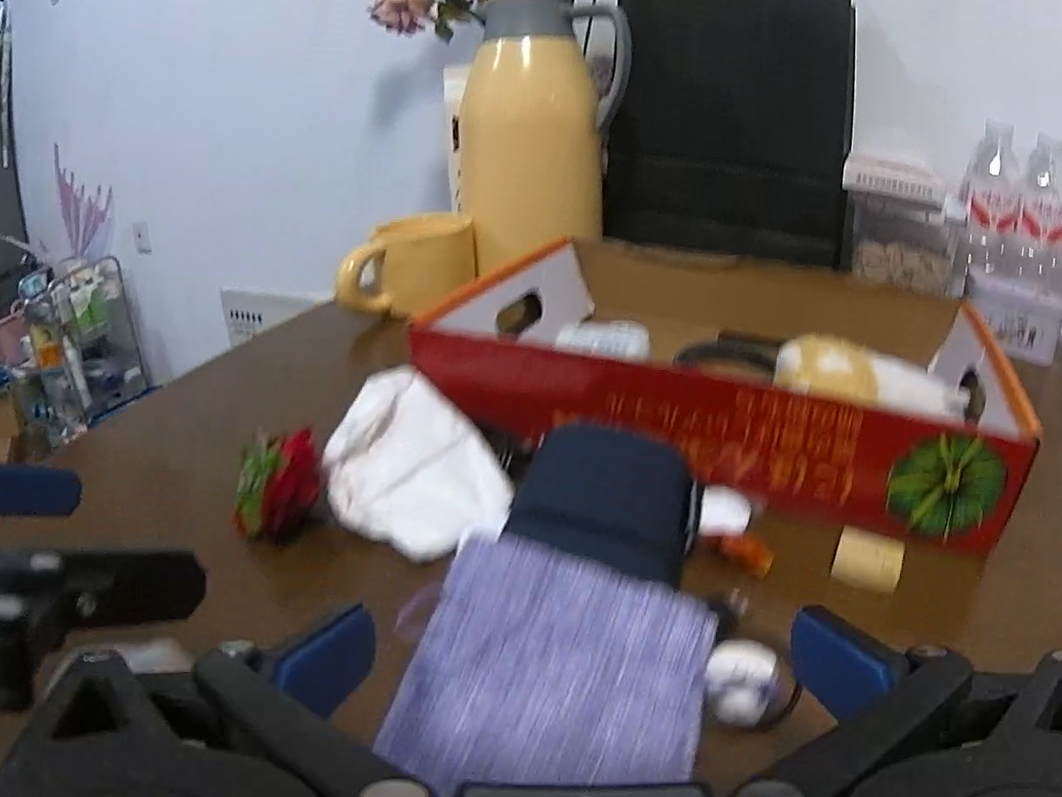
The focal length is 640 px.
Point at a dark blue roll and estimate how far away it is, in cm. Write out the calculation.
Location: (605, 509)
Edge pixels: (527, 471), (696, 525)
Size in pixels = √((696 - 527)² + (525 - 471)²) = 177 px
Physical size ≈ 7.4 cm
Depth = focal length · physical size / size in pixels = 640 · 7.4 / 177 = 26.8 cm
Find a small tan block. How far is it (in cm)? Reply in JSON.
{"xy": [868, 561], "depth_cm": 26.4}
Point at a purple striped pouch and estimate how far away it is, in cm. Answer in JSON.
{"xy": [558, 681], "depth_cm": 19.2}
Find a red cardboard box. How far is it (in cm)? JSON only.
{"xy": [721, 431], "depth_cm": 29.9}
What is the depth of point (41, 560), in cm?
10.5
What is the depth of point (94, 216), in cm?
141.2
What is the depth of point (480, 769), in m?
0.175
